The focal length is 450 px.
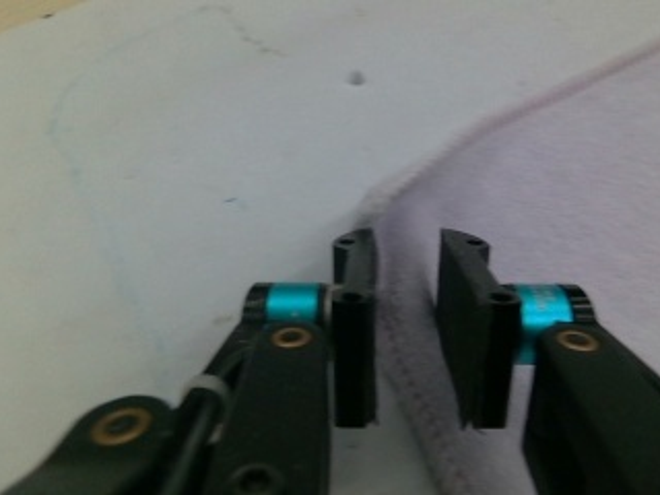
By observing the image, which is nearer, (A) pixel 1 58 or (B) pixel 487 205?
(B) pixel 487 205

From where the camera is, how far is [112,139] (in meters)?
0.14

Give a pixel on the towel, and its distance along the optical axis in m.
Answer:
[648,186], 0.121 m

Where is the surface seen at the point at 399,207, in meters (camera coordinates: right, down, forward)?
(0.019, -0.011, 0.123)

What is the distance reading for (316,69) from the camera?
0.15 m

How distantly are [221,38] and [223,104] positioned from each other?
0.105 ft

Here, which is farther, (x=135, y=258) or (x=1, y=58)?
(x=1, y=58)

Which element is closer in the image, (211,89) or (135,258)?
(135,258)

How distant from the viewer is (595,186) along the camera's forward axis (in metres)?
0.12

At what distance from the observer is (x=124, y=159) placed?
13.9 cm

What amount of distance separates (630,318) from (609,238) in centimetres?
2.3

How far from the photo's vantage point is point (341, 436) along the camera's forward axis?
0.09 meters

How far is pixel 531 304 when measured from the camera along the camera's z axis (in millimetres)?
71

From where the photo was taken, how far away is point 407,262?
10.2 centimetres

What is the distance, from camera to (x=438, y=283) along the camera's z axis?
94 millimetres

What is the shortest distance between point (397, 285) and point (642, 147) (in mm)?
92

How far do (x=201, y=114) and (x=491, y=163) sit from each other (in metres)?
0.09

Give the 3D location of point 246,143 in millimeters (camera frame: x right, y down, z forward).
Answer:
(-25, -32, 138)
